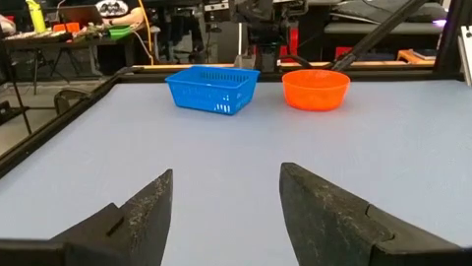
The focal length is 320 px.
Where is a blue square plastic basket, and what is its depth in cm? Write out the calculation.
Position in the image: (211, 89)
Edge pixels: (170, 87), (253, 93)
Size in pixels = sqrt((253 - 170)^2 + (93 - 87)^2) = 83 px
True size: about 16.0 cm
Depth = focal length * true size / size in pixels = 320 * 16.0 / 83 = 61.7 cm
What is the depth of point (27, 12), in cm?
245.9
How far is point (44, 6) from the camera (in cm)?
254.1
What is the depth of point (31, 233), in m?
0.327
